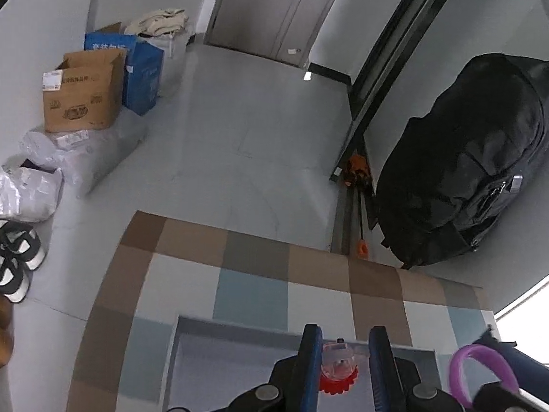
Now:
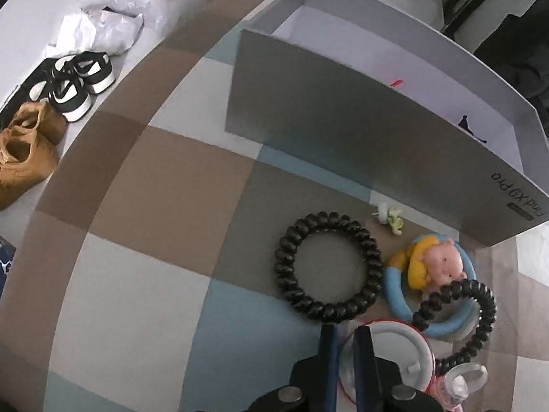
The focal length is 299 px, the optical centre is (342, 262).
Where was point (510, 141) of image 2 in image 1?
hidden
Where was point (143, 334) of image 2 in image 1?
out of view
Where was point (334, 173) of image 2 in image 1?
out of view
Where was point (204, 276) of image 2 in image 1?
out of view
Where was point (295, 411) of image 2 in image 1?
on the gripper
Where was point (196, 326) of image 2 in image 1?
out of view
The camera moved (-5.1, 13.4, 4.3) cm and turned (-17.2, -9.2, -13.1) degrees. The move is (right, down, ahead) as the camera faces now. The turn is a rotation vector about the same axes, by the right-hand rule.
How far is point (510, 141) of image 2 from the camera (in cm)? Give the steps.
In image 1: hidden, so can't triangulate
Depth by eye: about 18.6 cm
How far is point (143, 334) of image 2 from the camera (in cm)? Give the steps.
In image 1: out of view, so can't triangulate
Depth by eye: about 9.7 cm
